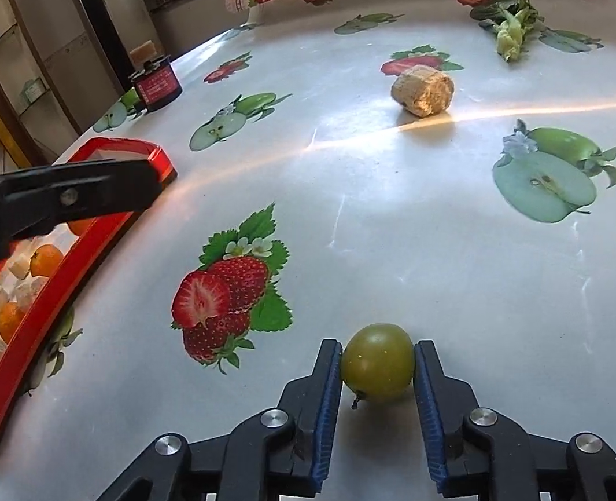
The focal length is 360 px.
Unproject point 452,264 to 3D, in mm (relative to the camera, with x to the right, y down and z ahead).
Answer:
(64, 6, 149)

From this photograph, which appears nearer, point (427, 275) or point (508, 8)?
point (427, 275)

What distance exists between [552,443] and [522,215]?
0.122 m

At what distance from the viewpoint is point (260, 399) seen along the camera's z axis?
0.455 ft

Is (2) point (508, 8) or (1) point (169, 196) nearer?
(1) point (169, 196)

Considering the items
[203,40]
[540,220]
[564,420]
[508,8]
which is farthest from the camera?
[203,40]

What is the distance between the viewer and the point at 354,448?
0.115m

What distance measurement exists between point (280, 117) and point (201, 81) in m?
0.235

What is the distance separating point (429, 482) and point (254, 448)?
6.9 centimetres

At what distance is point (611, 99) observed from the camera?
188mm

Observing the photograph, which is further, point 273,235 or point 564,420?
point 273,235

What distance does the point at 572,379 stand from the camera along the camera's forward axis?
0.099m

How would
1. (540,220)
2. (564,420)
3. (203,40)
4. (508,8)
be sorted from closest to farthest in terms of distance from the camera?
(564,420)
(540,220)
(508,8)
(203,40)

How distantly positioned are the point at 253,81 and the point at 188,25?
180.4 cm

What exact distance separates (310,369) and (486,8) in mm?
442

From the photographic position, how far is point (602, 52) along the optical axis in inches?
9.34

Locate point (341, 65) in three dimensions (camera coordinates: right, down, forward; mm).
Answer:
(27, -186, 325)

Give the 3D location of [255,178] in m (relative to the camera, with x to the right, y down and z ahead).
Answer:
(-0.036, -0.048, 0.235)

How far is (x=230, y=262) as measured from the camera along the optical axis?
194 millimetres

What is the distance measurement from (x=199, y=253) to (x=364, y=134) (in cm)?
13.2

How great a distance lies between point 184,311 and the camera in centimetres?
18.3

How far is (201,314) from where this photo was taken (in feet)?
0.583

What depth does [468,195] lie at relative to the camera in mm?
170
